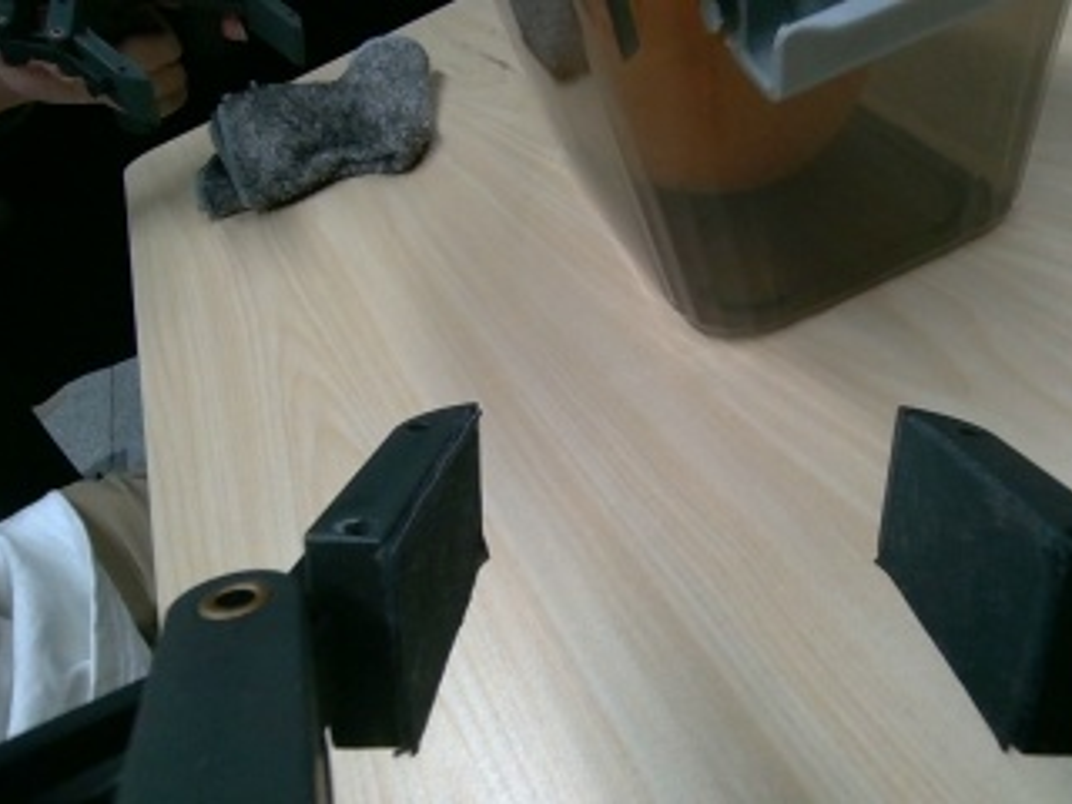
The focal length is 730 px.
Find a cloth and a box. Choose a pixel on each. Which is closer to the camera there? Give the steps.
Cloth: at (319, 115), depth ≈ 41.5 cm
Box: at (809, 152), depth ≈ 19.6 cm
Depths: 19.6 < 41.5
Answer: box
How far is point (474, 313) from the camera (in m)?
0.300
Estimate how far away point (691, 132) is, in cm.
18.3
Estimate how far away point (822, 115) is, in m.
0.190
